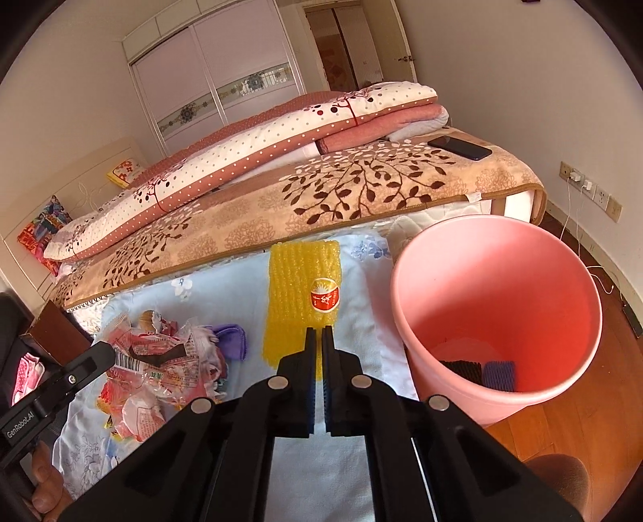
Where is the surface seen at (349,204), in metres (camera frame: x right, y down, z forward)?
(0.052, -0.120, 0.419)

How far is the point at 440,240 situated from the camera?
258 millimetres

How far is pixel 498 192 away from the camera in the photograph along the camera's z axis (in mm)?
371

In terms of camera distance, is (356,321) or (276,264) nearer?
(276,264)

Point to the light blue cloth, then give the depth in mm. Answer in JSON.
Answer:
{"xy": [225, 288], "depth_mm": 329}

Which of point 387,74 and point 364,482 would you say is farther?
point 387,74

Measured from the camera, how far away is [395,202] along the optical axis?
0.404m

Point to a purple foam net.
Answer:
(498,376)

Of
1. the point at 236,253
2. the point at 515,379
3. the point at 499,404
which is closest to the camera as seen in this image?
the point at 499,404

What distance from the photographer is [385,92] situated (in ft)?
1.571

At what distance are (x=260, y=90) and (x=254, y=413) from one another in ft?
8.917

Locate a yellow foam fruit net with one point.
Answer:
(302, 288)

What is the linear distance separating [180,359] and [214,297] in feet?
0.590

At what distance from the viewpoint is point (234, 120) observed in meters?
2.134

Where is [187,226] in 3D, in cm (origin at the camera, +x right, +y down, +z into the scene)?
(-32.0, -11.2, 53.5)

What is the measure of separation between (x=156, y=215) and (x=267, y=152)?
41.2cm

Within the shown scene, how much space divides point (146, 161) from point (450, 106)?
9.442 ft

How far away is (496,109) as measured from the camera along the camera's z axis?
1.007 m

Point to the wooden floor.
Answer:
[582,417]

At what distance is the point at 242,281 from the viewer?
0.328 m

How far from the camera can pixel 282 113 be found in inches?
49.47

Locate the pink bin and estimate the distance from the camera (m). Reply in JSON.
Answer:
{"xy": [498, 313], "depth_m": 0.290}
